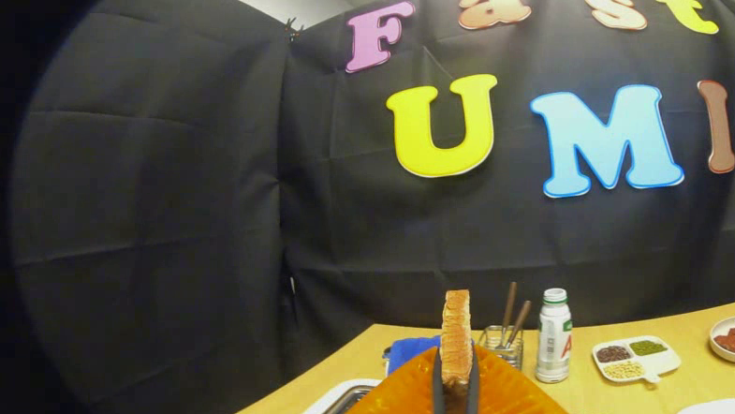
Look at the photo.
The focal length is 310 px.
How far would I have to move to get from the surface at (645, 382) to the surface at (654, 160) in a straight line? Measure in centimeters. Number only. 54.7
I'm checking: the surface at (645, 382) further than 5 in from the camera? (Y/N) Y
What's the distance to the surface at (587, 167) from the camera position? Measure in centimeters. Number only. 54.9
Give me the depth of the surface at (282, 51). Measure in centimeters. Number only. 104.9
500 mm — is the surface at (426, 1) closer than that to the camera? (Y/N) N
